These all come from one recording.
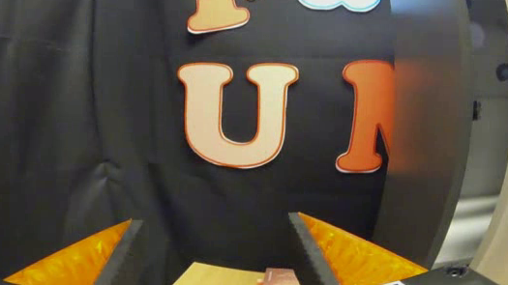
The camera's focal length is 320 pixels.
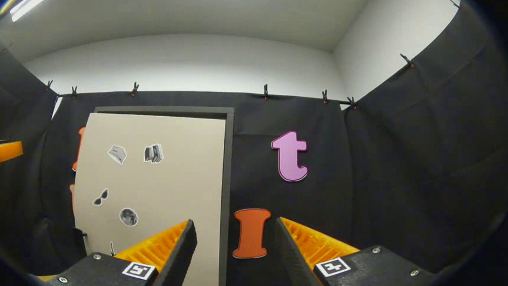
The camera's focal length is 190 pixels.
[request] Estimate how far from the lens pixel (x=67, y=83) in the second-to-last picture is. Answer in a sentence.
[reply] The depth of pixel (x=67, y=83) in the second-to-last picture is 690 millimeters.
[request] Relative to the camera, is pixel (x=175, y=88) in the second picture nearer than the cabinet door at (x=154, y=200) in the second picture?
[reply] no
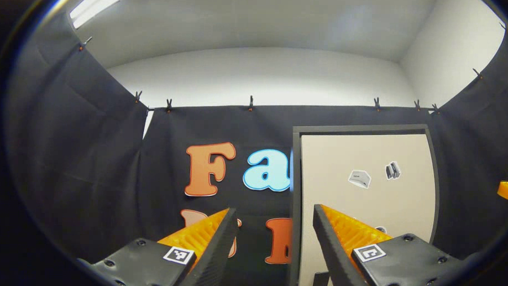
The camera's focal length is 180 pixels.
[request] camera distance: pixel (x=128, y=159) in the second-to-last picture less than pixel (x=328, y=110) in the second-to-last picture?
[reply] yes
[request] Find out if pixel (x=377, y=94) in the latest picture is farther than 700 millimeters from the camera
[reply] yes
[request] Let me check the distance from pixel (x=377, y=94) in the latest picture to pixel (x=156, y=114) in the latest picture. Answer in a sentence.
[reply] Pixel (x=377, y=94) in the latest picture and pixel (x=156, y=114) in the latest picture sit about 1889 millimeters from each other.
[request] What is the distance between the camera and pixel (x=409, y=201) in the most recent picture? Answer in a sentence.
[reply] Pixel (x=409, y=201) in the most recent picture sits 266 millimeters from the camera.
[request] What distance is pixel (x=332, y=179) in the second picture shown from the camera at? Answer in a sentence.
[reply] Measured from the camera, pixel (x=332, y=179) in the second picture shown is 953 millimeters away.
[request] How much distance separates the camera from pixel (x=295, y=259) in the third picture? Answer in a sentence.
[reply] The camera sees pixel (x=295, y=259) in the third picture at a depth of 277 millimeters.
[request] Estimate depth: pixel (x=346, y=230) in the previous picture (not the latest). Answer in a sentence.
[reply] Pixel (x=346, y=230) in the previous picture (not the latest) has a depth from the camera of 872 millimeters.
